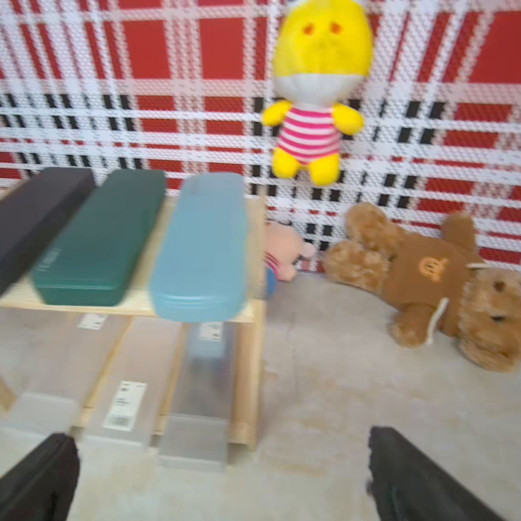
Measure how far the dark green case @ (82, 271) is from the gripper's fingertips. (Unit: metres)
Answer:
0.199
